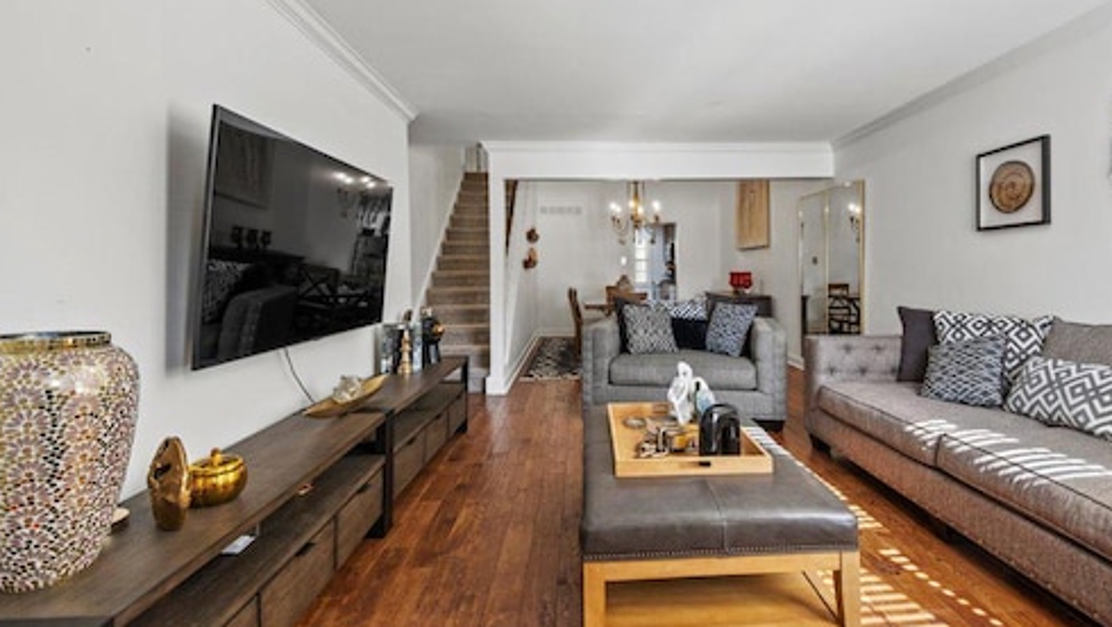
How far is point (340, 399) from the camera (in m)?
2.506
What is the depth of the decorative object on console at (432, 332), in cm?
376.8
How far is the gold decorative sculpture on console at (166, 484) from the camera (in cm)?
137.1
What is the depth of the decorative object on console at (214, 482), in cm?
152.7
